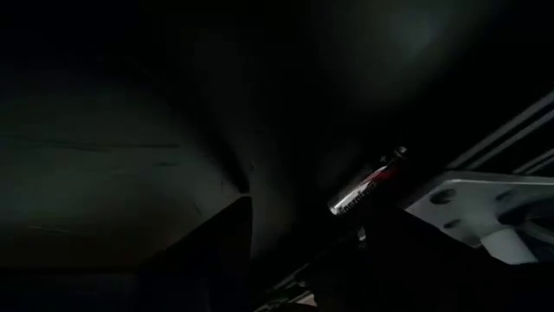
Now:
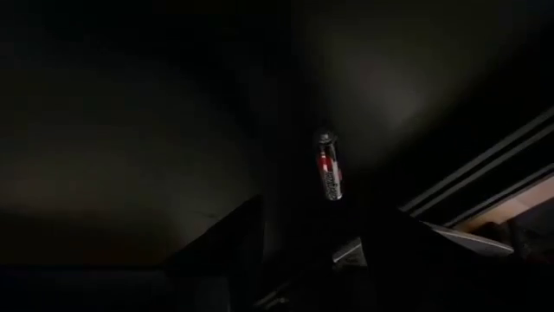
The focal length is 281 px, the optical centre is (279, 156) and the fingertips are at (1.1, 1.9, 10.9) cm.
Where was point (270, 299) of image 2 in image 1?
[289, 284]
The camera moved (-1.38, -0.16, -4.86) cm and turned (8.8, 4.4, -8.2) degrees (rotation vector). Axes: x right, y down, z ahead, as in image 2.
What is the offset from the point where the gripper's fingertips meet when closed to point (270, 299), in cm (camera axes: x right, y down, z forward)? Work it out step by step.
Match in image 1: (289, 284)
Lens distortion: small
Without the rotation = (289, 284) rotated by (-8.8, -4.4, 8.2) degrees = (244, 339)
Disparity in y = 339 − 299 = 40 px
Pixels from centre = 339 − 156 = 183 px
Depth = (focal length × move down − pixels from centre × move ahead) / disparity = (281 × (-0.16) − 183 × (-4.86)) / 40 = (-44.96 − (-889.38)) / 40 = 844.42 / 40 = 21.1 cm
Right of the camera = (x − centre x) × depth / focal length = (270 − 279) × 21.1 / 281 = -0.7 cm
Down from the camera = (y − centre y) × depth / focal length = (299 − 156) × 21.1 / 281 = 10.7 cm
From the fingertips = (right, down, depth) − fingertips = (-0.7, 10.7, 21.1) − (1.1, 1.9, 10.9) = (-1.8, 8.8, 10.2) cm
Between the fingers? no
